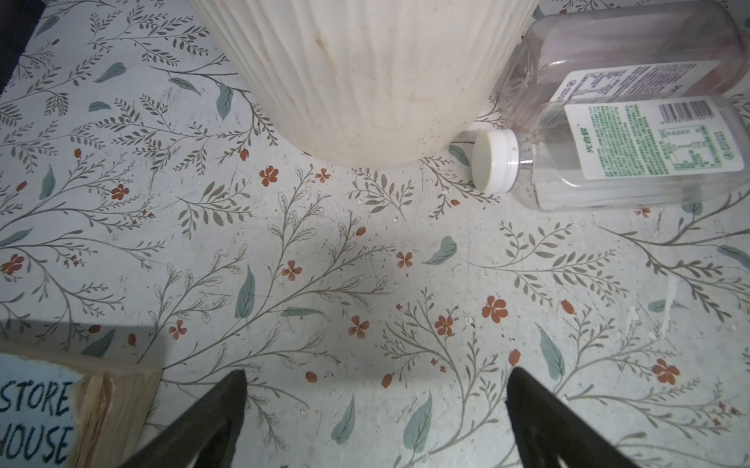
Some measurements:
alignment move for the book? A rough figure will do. 16cm left / 5cm down
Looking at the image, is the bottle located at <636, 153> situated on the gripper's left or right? right
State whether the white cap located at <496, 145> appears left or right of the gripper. right
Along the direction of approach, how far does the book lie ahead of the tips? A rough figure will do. approximately 2cm
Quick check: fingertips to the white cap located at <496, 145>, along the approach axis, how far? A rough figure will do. approximately 11cm
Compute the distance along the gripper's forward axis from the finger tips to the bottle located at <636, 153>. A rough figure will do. approximately 10cm
